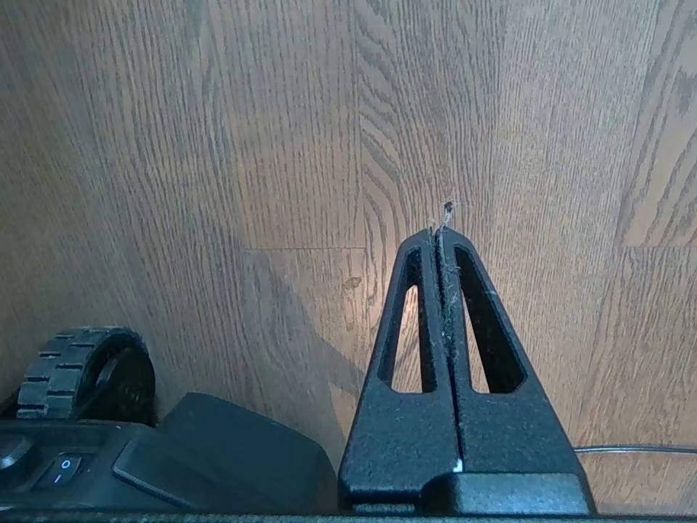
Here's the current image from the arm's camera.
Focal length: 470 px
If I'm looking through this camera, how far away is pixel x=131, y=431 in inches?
about 14.8 inches
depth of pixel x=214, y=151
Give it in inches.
about 18.2 inches
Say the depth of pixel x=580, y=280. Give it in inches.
about 18.2 inches
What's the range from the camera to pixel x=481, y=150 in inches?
about 16.8 inches
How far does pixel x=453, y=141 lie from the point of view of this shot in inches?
about 16.8 inches
